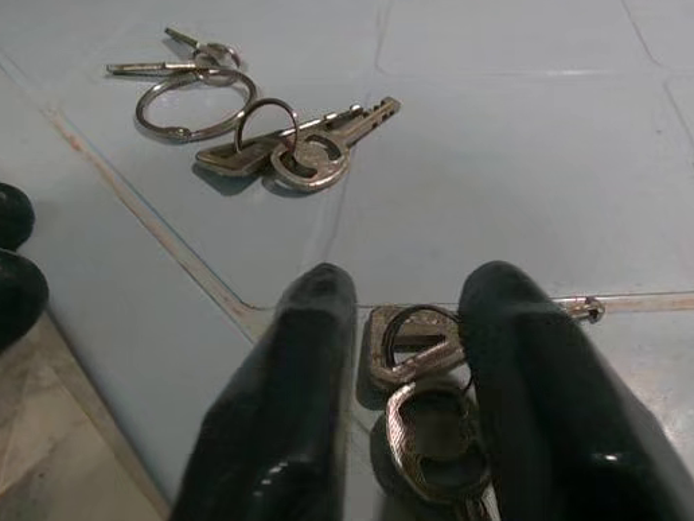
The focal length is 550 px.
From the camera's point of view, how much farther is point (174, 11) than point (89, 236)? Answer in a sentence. Along the optical axis, point (174, 11) is offset behind point (89, 236) by 9.7 centimeters.
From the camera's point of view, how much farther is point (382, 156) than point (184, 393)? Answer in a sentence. Along the optical axis, point (382, 156) is offset behind point (184, 393) by 4.3 centimeters.
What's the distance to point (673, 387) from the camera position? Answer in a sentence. Point (673, 387) sits 10.1 centimeters from the camera.
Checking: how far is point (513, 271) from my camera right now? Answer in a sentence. As far as I can tell, point (513, 271) is 10.7 centimeters from the camera.
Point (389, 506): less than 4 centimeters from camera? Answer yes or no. No.
